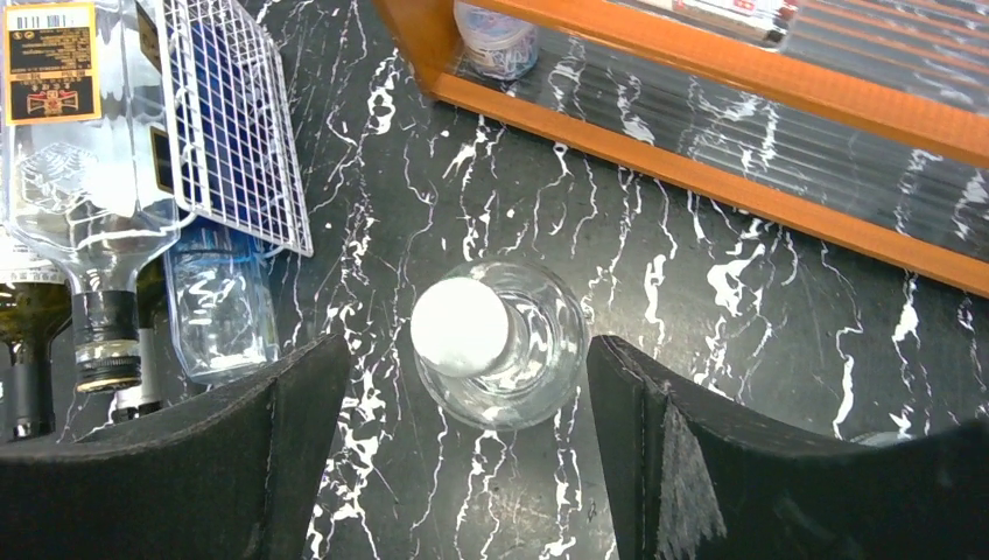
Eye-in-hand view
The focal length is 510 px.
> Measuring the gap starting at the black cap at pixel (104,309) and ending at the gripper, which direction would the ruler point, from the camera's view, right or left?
right
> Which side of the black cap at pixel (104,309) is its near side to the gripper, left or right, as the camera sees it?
right
